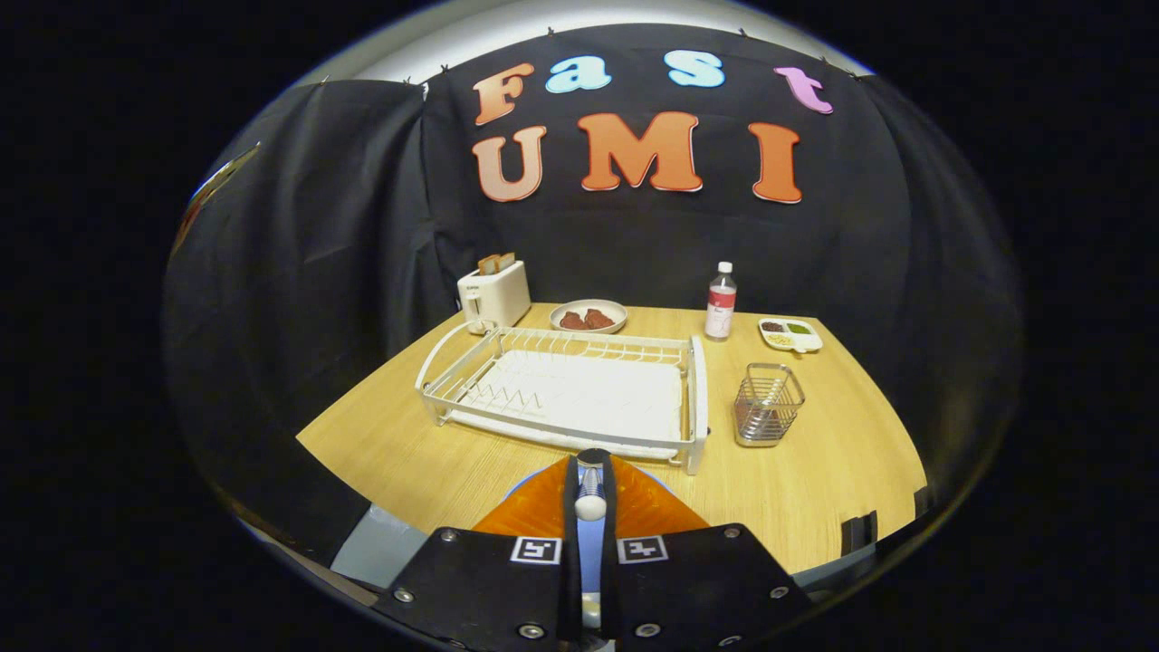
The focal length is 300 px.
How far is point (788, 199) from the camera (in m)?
0.595
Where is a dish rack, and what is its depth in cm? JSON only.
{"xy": [569, 390], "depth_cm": 48.4}
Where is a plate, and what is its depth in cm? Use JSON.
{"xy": [617, 313], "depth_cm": 75.4}
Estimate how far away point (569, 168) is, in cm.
73.5
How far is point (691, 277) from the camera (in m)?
0.802
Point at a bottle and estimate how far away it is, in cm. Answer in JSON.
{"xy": [722, 288], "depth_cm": 56.0}
